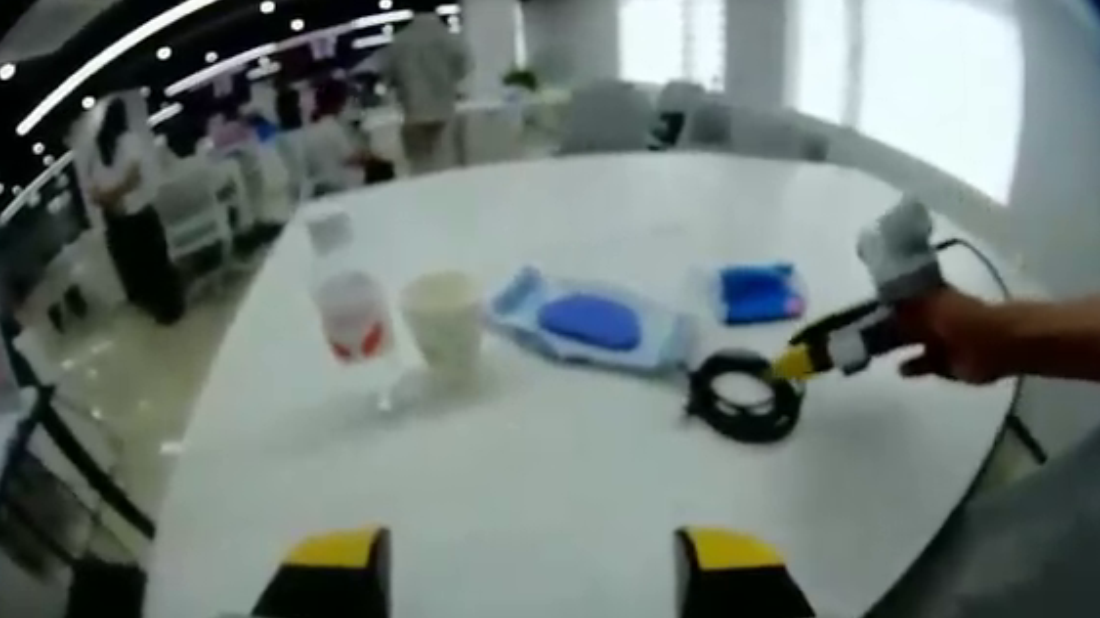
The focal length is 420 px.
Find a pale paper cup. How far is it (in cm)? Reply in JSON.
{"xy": [442, 304], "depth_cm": 32.4}
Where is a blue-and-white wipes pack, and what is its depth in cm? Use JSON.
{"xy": [573, 321], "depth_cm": 41.5}
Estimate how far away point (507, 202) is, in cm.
76.6
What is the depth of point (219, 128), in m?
2.218
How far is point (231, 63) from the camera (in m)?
2.935
